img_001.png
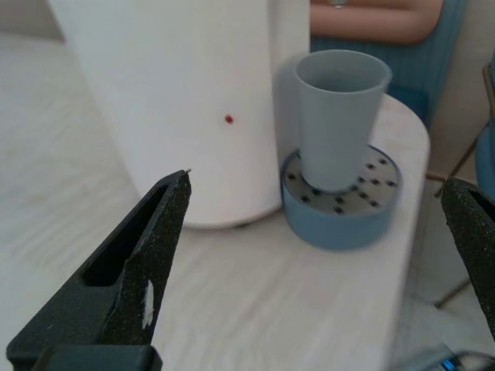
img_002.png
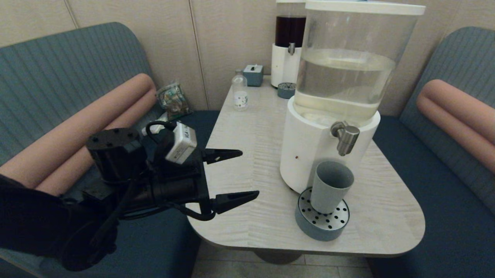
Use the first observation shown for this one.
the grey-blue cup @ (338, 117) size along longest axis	12.6 cm
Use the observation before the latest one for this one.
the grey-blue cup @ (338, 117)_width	6.7 cm
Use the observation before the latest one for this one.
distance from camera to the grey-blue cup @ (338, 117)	27.9 cm
